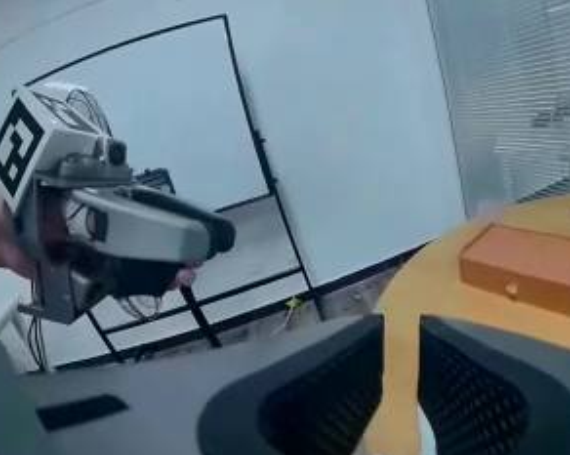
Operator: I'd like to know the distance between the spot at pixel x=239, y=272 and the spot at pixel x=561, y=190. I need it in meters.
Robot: 1.811 meters
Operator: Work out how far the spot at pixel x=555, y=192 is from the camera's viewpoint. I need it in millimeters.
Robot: 883 millimeters
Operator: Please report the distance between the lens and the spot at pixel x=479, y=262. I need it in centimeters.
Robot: 48.6 centimeters
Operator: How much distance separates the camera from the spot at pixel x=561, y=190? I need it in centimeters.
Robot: 84.6 centimeters
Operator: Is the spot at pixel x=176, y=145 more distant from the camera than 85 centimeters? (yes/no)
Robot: Yes
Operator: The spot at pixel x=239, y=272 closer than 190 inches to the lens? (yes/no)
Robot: Yes
